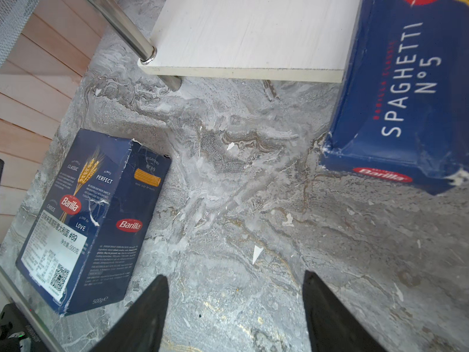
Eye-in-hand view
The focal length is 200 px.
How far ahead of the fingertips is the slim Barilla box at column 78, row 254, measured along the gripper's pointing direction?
97 mm.

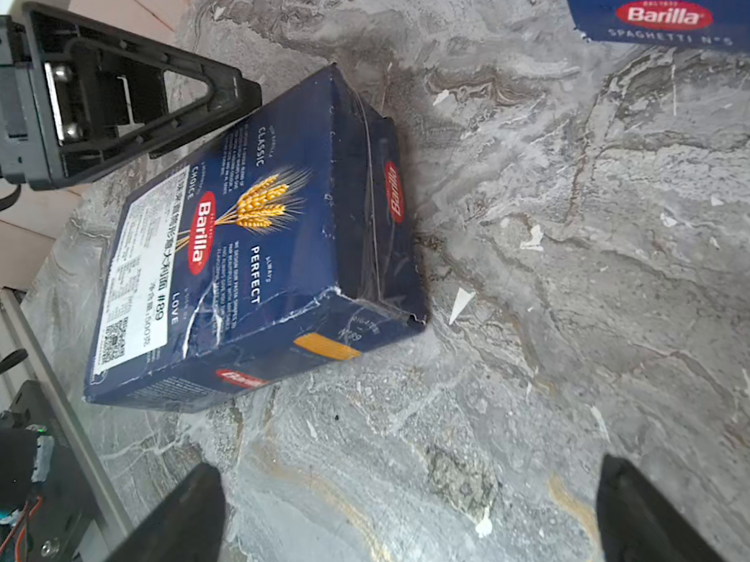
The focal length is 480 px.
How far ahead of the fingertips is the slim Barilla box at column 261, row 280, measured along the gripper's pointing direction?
132 mm.

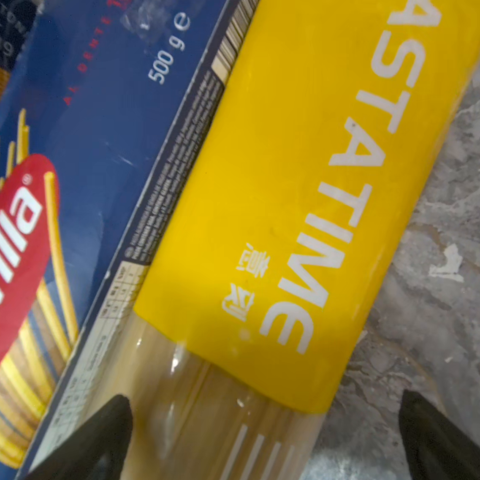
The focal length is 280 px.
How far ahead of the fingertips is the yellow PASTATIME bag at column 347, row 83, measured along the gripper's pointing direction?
40 mm.

